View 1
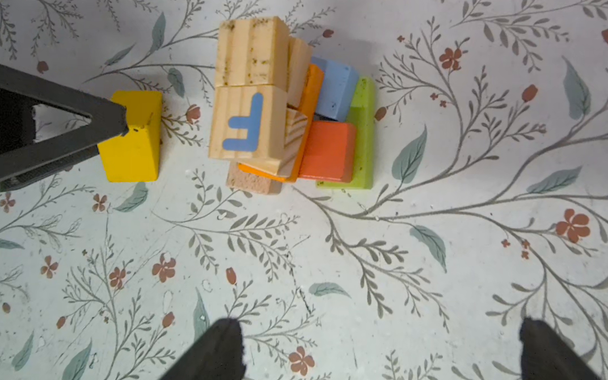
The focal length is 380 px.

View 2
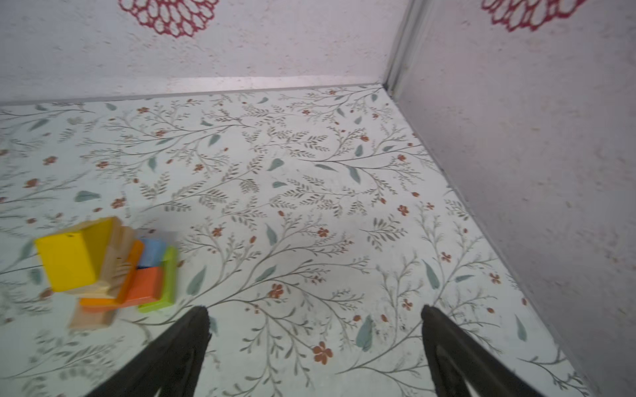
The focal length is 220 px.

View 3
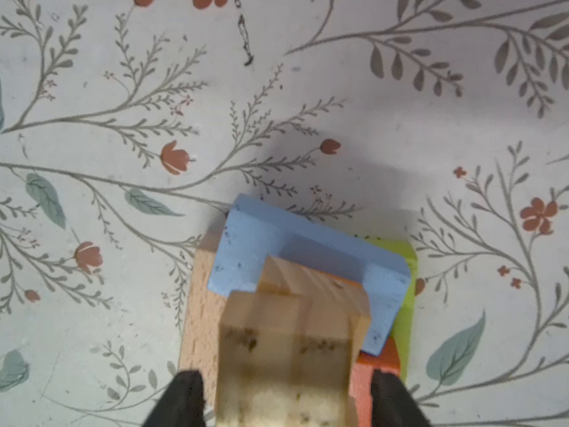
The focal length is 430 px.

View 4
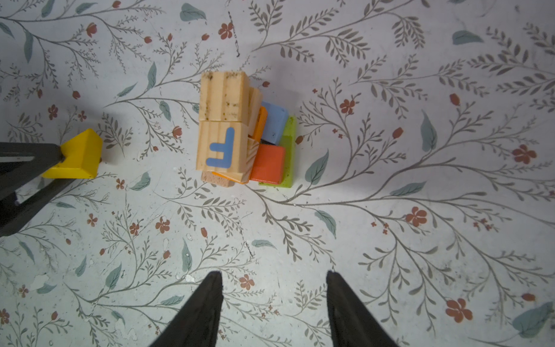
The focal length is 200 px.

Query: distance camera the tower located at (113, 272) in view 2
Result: 0.196 m
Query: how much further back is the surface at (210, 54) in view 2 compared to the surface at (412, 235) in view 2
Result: 0.134 m
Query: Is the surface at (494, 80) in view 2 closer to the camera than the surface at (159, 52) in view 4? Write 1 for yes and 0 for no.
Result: 0
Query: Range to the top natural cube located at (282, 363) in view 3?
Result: 0.098 m
